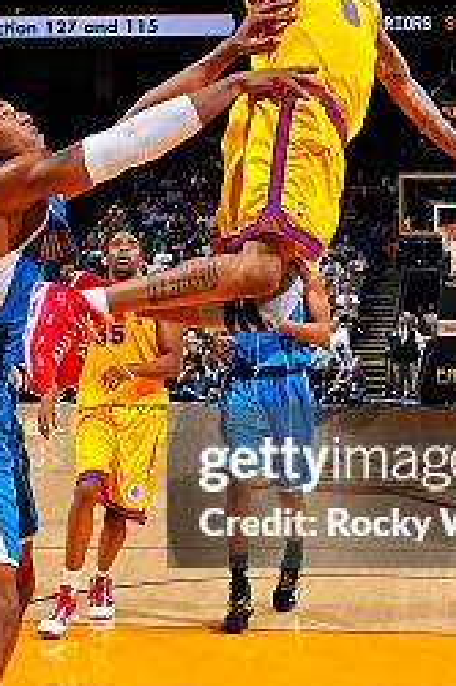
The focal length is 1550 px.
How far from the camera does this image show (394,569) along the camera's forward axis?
28.9ft

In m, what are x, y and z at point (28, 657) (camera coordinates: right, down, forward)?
(-0.80, 1.26, 6.44)

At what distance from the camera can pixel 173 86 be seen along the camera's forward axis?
471 centimetres

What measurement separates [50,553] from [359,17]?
17.3ft

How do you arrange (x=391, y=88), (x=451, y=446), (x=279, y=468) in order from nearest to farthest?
(x=391, y=88)
(x=279, y=468)
(x=451, y=446)

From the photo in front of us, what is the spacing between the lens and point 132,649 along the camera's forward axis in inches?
261

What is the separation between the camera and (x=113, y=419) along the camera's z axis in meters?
6.98

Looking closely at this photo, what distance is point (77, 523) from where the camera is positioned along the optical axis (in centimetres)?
695

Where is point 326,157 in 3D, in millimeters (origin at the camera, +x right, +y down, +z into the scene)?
(299, -565, 4679)

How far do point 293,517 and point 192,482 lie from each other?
5.25 meters

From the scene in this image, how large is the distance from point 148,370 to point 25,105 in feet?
80.2

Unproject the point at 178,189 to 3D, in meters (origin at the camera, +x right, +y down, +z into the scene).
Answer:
(-0.89, -2.77, 27.95)

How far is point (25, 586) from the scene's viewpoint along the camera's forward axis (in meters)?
4.69

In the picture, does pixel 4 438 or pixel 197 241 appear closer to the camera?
pixel 4 438

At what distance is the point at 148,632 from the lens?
7.00 metres

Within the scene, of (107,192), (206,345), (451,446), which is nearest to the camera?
(451,446)

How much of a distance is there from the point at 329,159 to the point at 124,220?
21484 millimetres

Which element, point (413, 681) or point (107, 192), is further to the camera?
point (107, 192)

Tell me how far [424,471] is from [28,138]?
10148 mm

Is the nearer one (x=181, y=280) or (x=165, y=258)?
(x=181, y=280)

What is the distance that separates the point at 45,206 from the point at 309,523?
23.5 feet

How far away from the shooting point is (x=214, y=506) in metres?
11.5

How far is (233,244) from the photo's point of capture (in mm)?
4633
